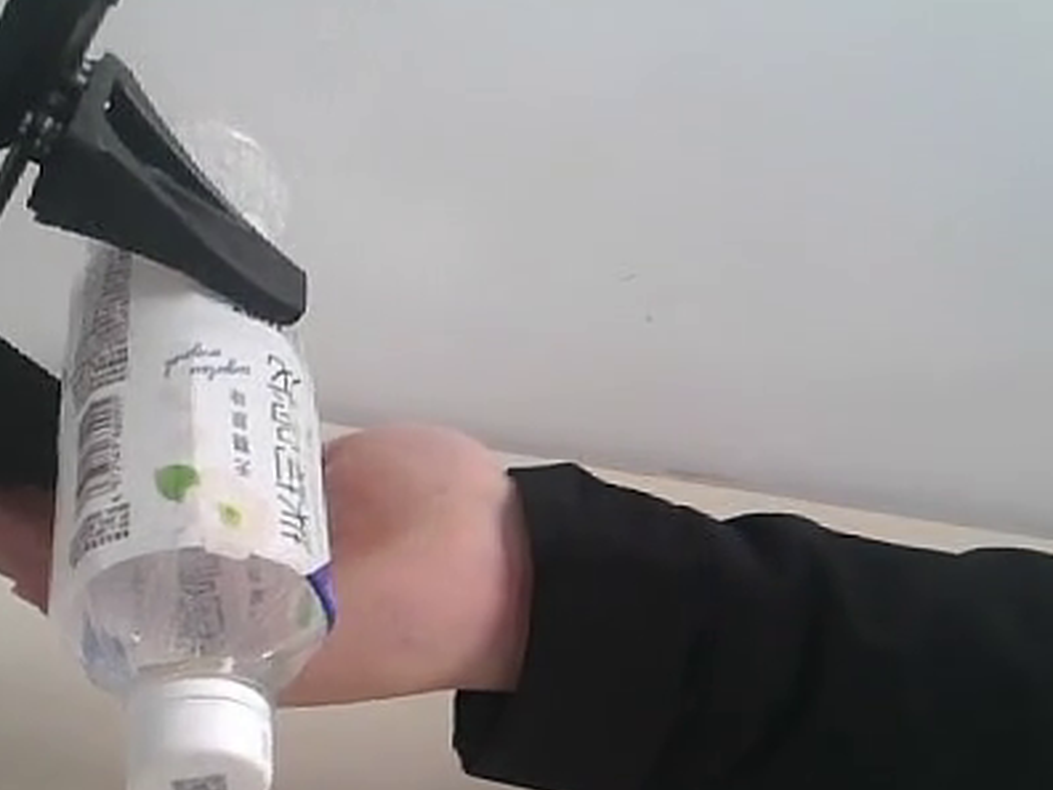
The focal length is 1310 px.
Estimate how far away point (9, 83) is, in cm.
28.0
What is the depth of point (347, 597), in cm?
30.8
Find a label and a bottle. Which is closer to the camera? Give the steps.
Label: at (190, 402), depth ≈ 27.5 cm
Bottle: at (190, 575), depth ≈ 24.9 cm
Comparison: 24.9 < 27.5
Answer: bottle
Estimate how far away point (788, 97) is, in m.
0.62
